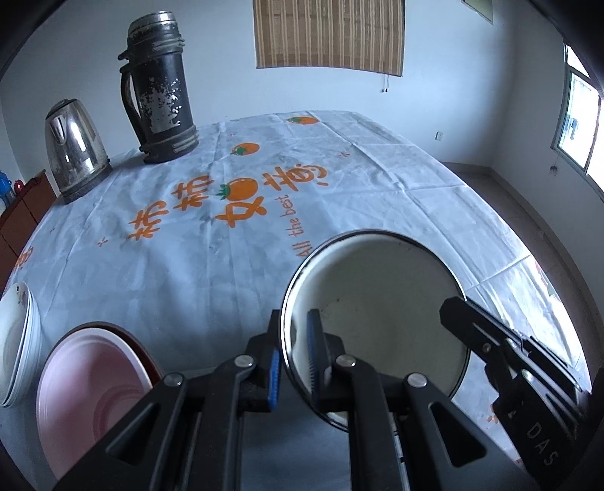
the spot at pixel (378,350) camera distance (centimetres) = 13
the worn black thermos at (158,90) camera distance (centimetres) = 28
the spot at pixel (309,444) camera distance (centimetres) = 11
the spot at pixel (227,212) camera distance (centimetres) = 26
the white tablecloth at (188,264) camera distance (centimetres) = 21
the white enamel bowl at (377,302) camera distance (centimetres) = 14
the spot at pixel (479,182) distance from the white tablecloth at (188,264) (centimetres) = 313
